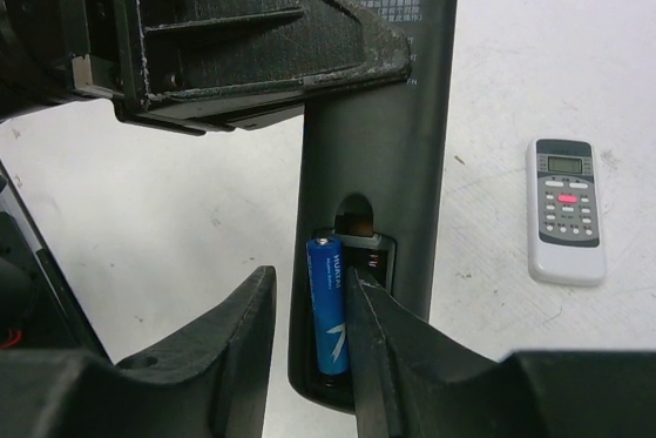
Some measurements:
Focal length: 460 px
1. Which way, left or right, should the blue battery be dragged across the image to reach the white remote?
right
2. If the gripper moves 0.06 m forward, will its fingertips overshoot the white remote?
No.
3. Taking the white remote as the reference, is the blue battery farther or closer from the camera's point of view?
closer
